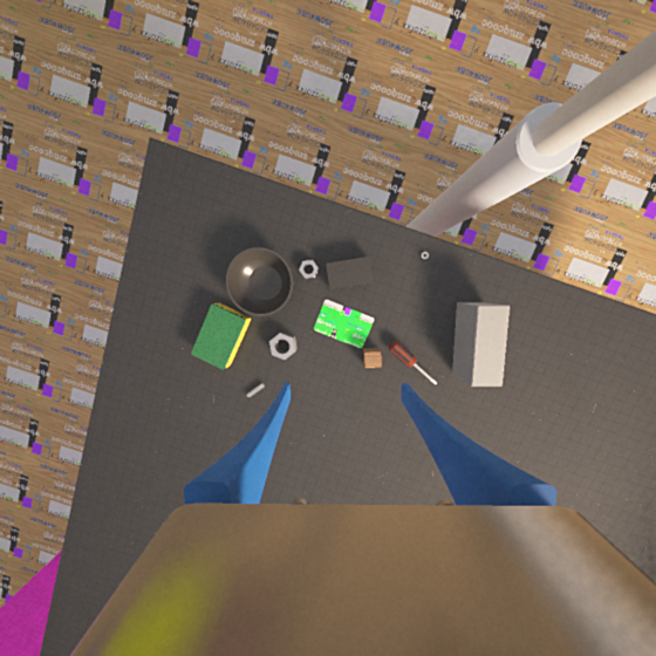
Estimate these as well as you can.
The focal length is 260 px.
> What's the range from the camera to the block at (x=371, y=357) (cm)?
41.6 cm
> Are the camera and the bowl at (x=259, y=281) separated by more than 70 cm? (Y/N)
N
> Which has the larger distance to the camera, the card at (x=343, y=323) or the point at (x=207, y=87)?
the point at (x=207, y=87)
